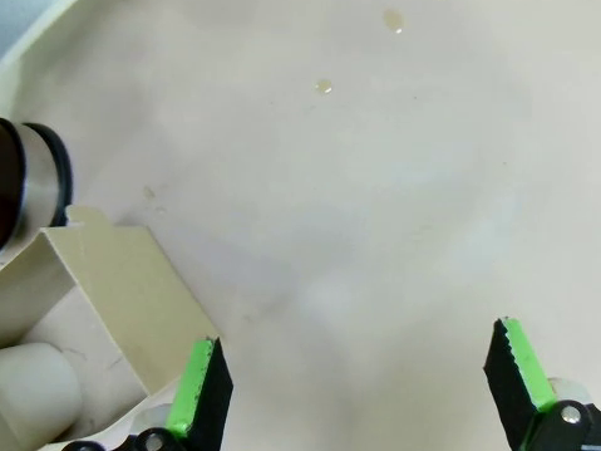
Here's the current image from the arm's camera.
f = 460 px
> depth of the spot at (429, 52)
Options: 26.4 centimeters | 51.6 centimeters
26.4 centimeters
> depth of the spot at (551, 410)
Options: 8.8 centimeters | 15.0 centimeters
8.8 centimeters
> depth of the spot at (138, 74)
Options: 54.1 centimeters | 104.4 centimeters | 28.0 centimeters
28.0 centimeters
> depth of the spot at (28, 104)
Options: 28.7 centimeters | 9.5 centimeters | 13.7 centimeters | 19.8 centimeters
28.7 centimeters
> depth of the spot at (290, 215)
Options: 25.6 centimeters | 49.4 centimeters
25.6 centimeters
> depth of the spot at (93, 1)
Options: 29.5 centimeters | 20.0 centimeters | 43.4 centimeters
29.5 centimeters
